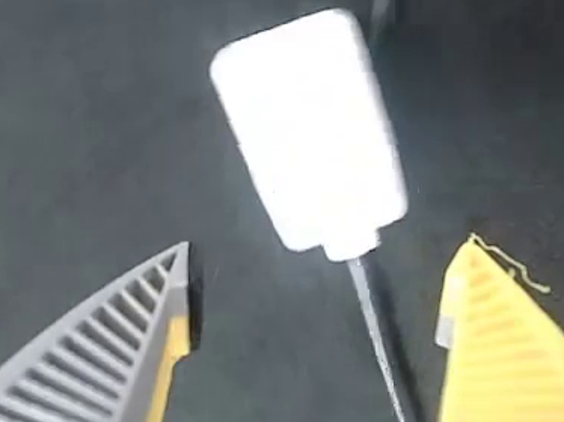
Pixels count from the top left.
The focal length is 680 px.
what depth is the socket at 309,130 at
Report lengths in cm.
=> 13.2
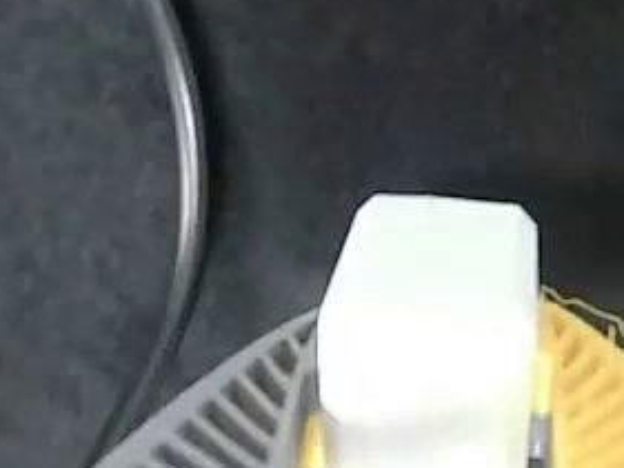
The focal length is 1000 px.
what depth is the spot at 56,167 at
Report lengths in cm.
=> 13.5
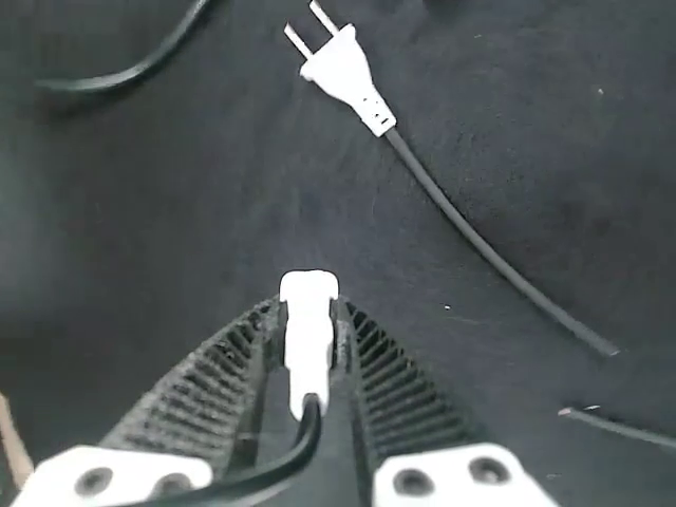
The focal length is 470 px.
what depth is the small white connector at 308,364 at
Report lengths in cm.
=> 11.7
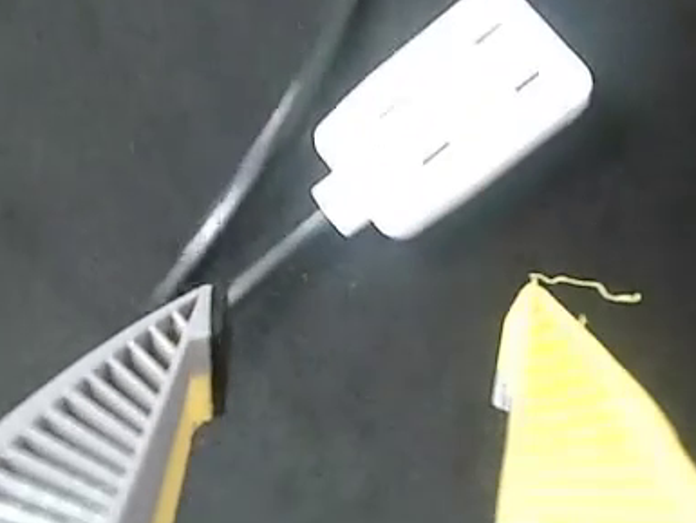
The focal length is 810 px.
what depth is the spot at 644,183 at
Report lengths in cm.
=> 17.1
